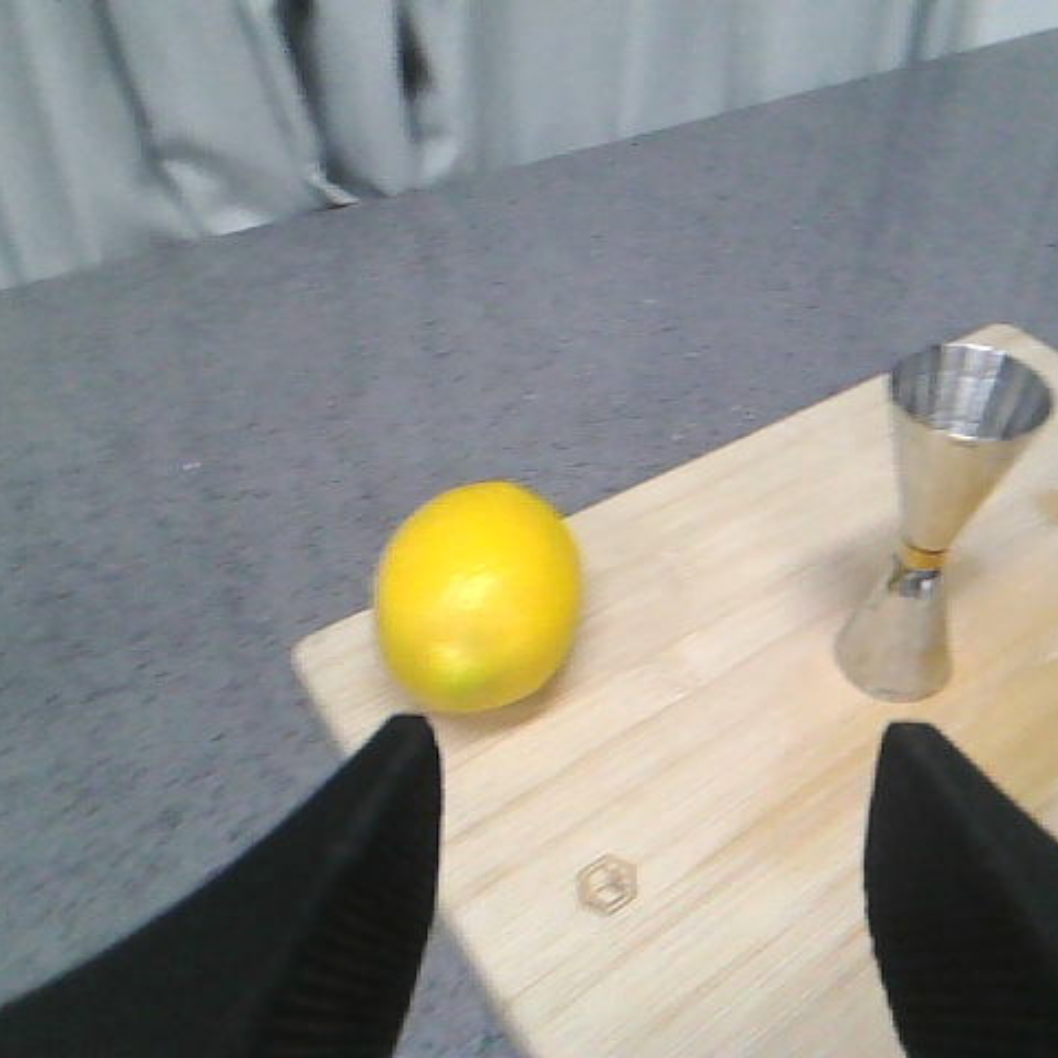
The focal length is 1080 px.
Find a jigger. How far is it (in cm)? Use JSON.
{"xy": [973, 406], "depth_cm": 32.4}
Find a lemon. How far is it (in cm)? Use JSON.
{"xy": [477, 571], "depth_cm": 32.2}
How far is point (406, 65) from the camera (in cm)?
63.8
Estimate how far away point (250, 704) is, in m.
0.378
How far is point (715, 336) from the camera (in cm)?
56.9
